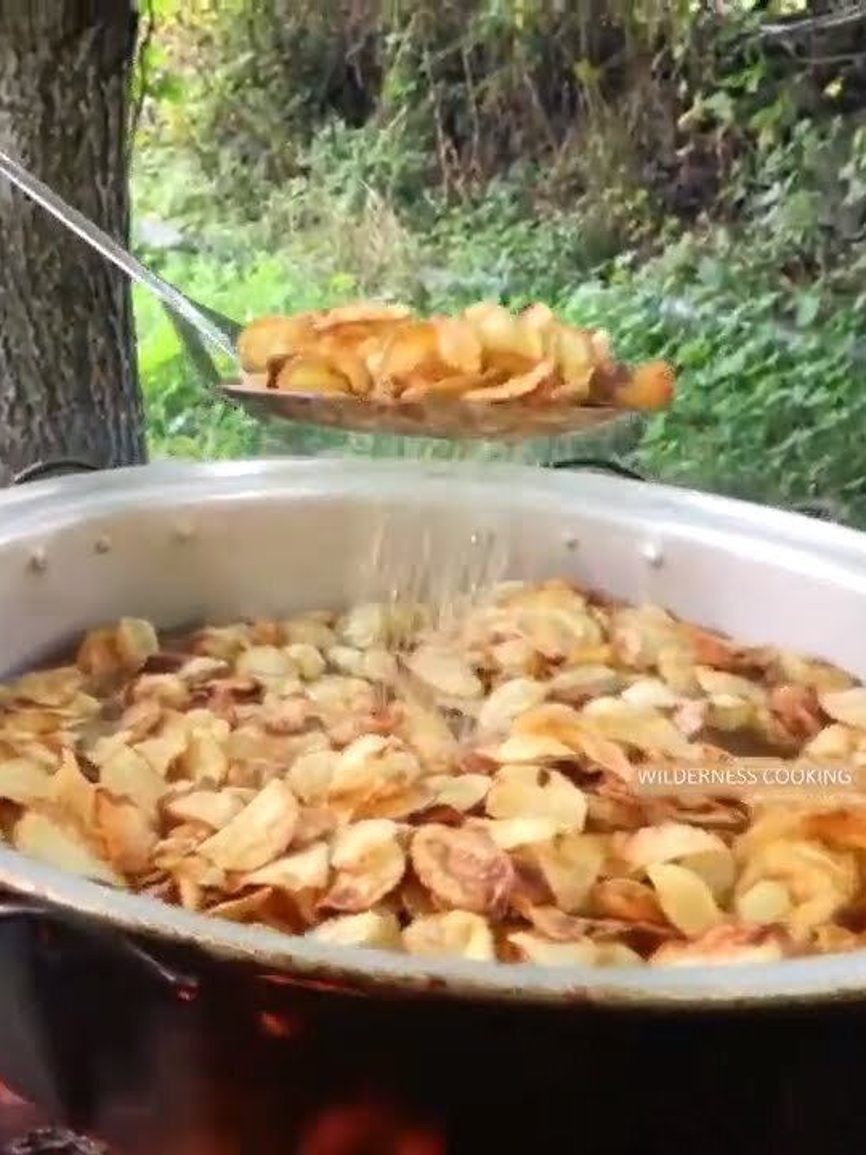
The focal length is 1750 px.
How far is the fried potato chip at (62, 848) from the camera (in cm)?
121.4
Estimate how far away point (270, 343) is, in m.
1.659
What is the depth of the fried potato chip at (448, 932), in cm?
110.8
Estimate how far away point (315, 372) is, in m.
1.605
